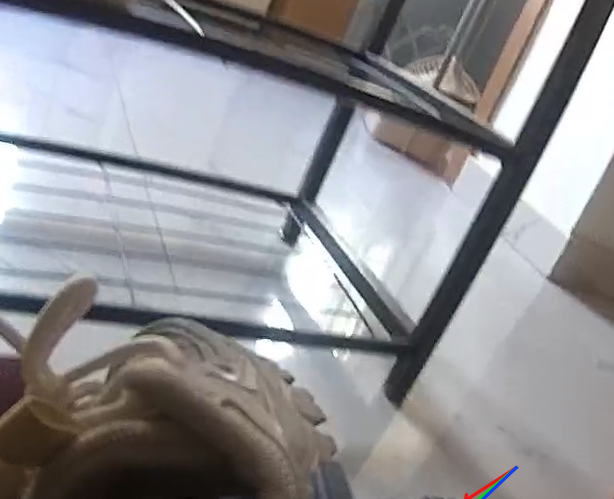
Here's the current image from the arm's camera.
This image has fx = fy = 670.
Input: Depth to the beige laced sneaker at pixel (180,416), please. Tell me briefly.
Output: Roughly 4.9 inches.
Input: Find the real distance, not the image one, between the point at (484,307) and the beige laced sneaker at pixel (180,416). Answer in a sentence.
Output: That's roughly 33.5 inches.
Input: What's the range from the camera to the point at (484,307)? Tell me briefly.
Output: 36.5 inches.
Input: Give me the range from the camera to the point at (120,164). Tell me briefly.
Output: Estimated at 28.5 inches.
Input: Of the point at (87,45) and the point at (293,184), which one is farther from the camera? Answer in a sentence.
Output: The point at (87,45) is farther.
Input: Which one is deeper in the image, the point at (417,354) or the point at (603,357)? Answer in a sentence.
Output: That would be the point at (603,357).
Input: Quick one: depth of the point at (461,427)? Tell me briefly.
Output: 24.4 inches, roughly.
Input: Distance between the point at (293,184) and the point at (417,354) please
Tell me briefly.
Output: 21.9 inches or so.
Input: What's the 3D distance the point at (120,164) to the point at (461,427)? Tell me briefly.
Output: Roughly 18.2 inches in a straight line.
